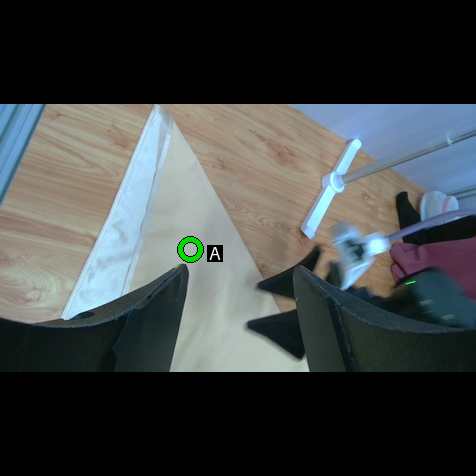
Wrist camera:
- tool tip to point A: 29.0 cm.
